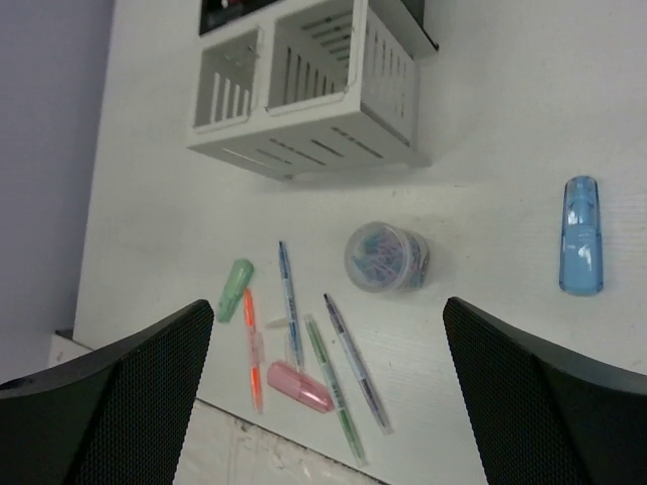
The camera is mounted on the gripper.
How far back from the lens is the grey-blue puck, in meters? Just the number.
0.325
Which of the green marker at x=235, y=275 and the blue marker at x=581, y=235 is at the greater distance from the camera?
green marker
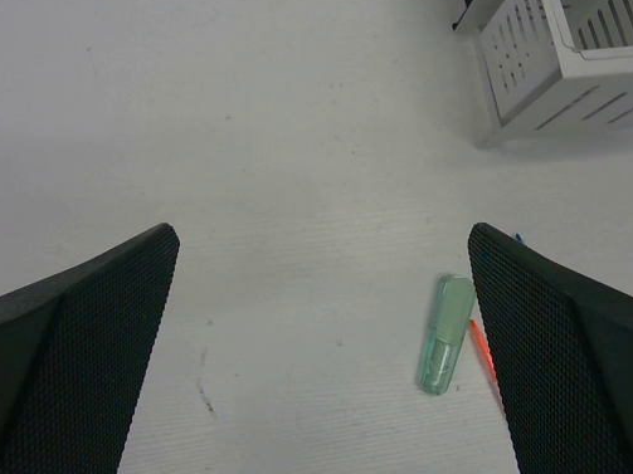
How far back from the lens is the green marker, in meters? Just the number.
0.349
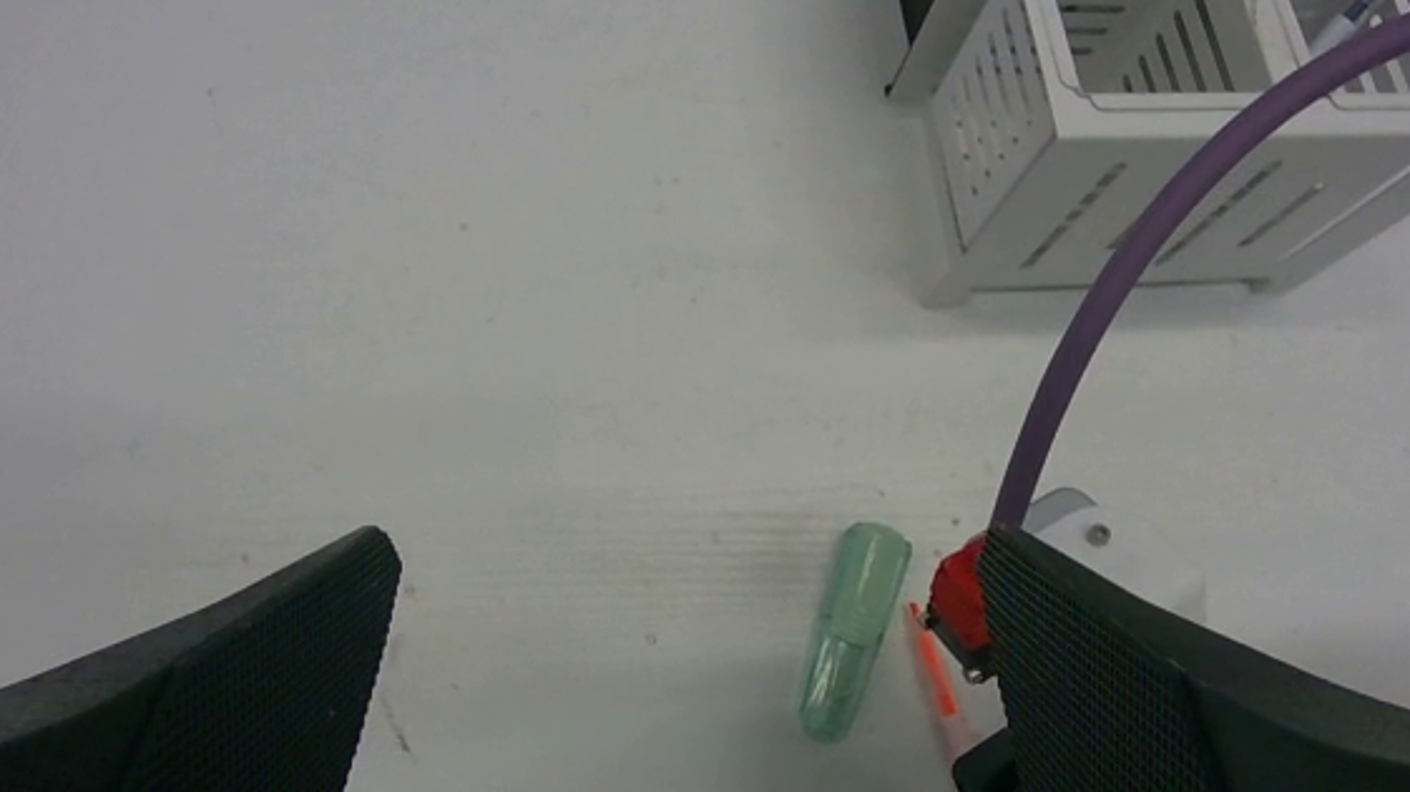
How far back from the lens is the organizer, in meters? Just the number.
0.323
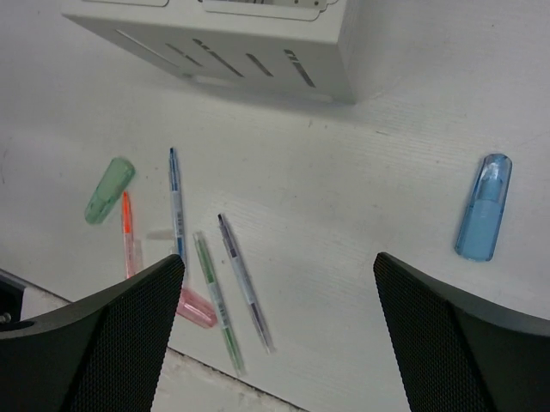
How far back from the lens is the orange pen at x=128, y=236, in meters? Just the number.
0.371
